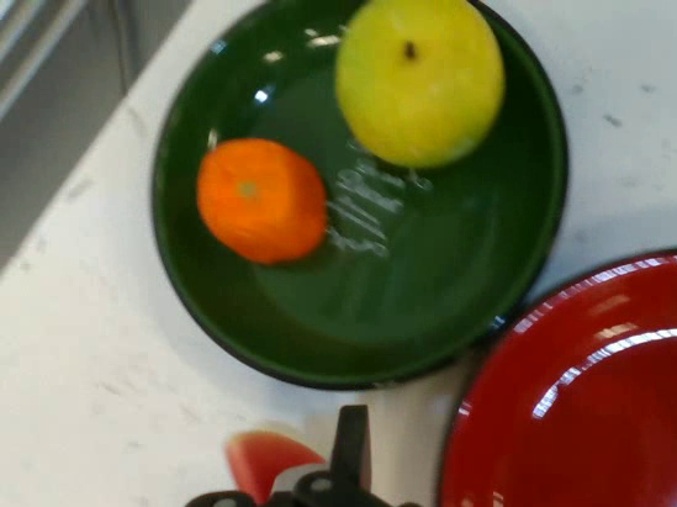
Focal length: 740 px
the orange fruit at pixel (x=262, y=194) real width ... 0.066 m
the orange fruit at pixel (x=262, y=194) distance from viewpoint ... 0.374 m
